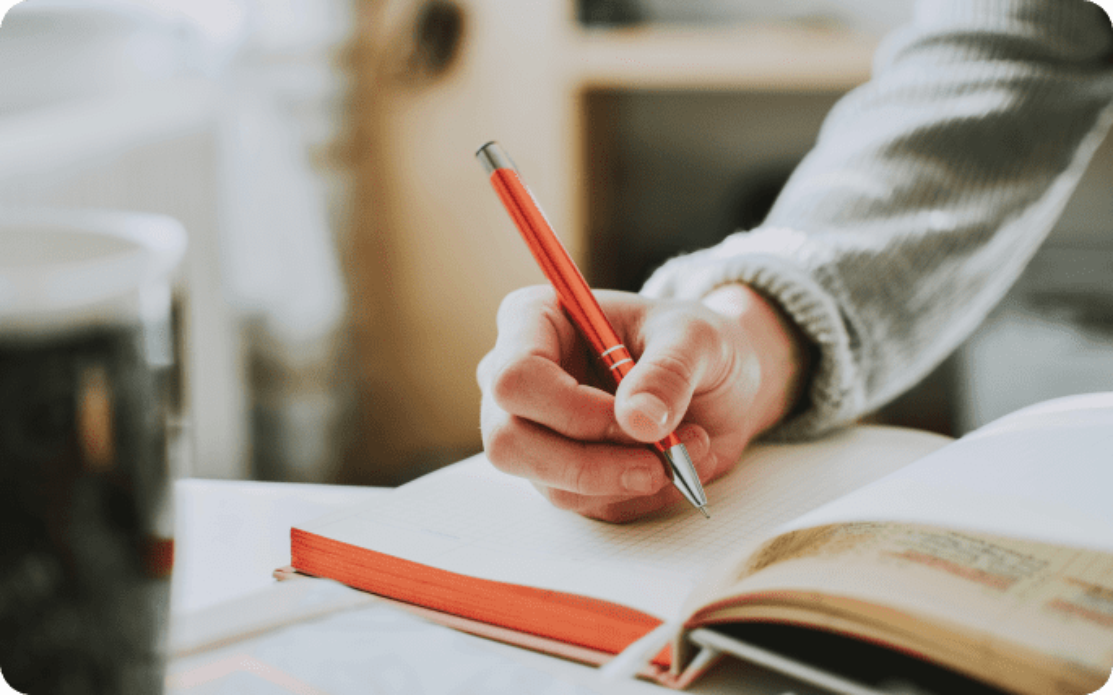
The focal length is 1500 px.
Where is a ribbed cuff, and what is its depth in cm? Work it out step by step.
Location: (796, 302)
Opposite edges: (718, 246), (860, 410)
Span in the image = √((860 − 718)² + (410 − 246)²) = 217 px
Physical span ≈ 7.6 cm
Distance from the camera = focal length × physical span ÷ span in the image = 1500 × 7.6 ÷ 217 = 52.5 cm
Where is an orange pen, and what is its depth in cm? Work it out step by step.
Location: (580, 304)
Opposite edges: (486, 145), (707, 515)
Span in the image = √((707 − 486)² + (515 − 145)²) = 431 px
Physical span ≈ 12.9 cm
Distance from the camera = focal length × physical span ÷ span in the image = 1500 × 12.9 ÷ 431 = 44.9 cm
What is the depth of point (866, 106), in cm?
62.9
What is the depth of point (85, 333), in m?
0.248
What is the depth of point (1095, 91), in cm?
62.2
